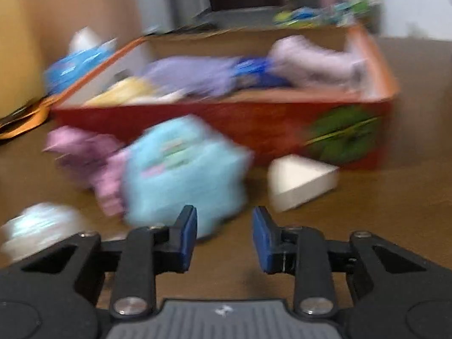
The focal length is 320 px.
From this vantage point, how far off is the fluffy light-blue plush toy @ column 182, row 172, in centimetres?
21.6

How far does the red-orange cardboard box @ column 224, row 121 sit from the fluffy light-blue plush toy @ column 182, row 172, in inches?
2.4

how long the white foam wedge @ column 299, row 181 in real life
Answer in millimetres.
58

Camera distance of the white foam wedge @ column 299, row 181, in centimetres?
22.9

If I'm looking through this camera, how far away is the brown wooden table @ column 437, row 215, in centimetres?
19.8

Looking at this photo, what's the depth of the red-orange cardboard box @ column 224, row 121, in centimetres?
25.4

